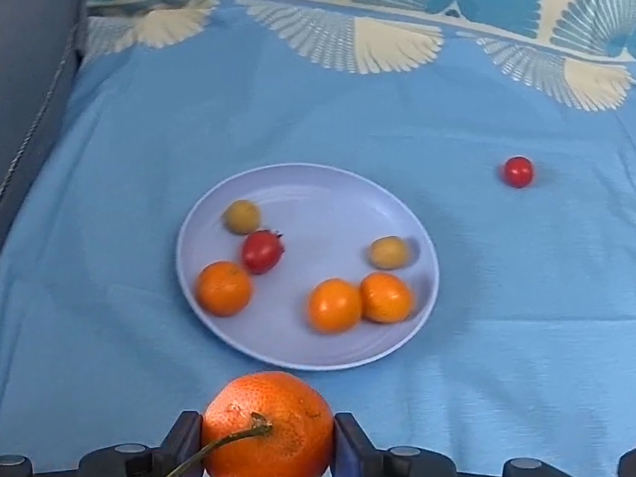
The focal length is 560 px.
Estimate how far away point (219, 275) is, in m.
0.38
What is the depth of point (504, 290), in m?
0.43
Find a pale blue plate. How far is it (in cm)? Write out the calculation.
Location: (325, 211)
Edges: (176, 267), (437, 267)
Span in pixels = 437 - 176 = 261 px
Physical span ≈ 19.6 cm
Distance = focal length * physical span / span in pixels = 560 * 19.6 / 261 = 42.1 cm
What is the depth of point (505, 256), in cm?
45.2
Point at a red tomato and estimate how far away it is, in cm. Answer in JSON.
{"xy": [263, 248], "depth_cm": 40.8}
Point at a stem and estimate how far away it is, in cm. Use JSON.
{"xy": [263, 424], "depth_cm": 12.5}
